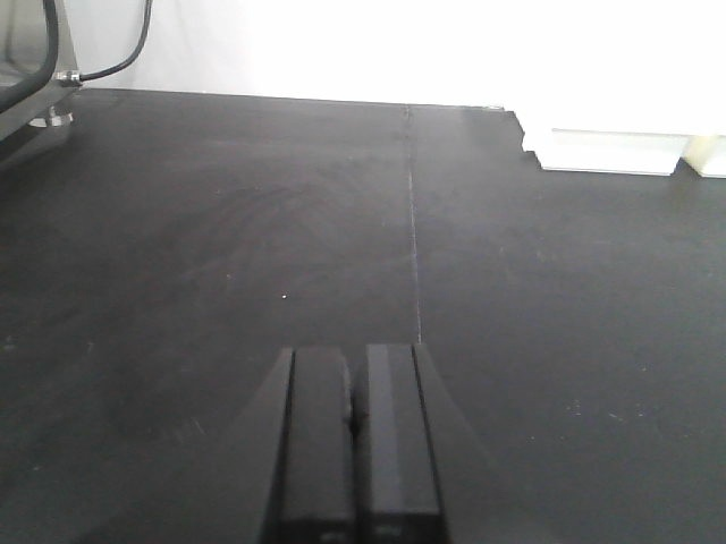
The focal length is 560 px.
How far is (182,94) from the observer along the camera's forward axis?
2.495 feet

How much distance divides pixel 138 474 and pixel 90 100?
593 millimetres

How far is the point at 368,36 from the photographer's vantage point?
0.72 metres

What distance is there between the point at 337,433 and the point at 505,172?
0.53m

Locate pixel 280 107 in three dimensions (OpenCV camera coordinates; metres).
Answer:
(-0.089, -0.183, 0.726)

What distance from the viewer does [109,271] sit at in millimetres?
411

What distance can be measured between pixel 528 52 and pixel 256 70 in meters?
0.35

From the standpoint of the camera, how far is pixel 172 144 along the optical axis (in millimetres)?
613

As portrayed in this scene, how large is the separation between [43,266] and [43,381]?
12.3cm

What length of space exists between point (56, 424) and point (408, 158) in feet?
1.38

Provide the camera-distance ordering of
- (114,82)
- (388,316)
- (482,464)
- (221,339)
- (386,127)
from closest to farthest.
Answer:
(482,464) < (221,339) < (388,316) < (386,127) < (114,82)

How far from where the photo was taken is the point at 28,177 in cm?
53.5

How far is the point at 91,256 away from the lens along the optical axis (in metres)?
0.43

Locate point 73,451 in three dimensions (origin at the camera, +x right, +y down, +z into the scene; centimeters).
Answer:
(-13.7, 10.2, 28.0)

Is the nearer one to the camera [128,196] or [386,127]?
[128,196]

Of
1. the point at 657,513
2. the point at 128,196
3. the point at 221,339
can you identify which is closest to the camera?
the point at 657,513

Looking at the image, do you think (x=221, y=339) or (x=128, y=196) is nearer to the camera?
(x=221, y=339)

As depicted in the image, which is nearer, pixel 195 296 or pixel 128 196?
pixel 195 296

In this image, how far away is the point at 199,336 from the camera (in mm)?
354

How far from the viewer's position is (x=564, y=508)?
26.2 centimetres

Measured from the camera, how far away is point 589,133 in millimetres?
538

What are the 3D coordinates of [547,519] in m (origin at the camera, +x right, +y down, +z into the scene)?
(0.090, 0.125, 0.258)

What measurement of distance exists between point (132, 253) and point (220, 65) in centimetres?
40.8
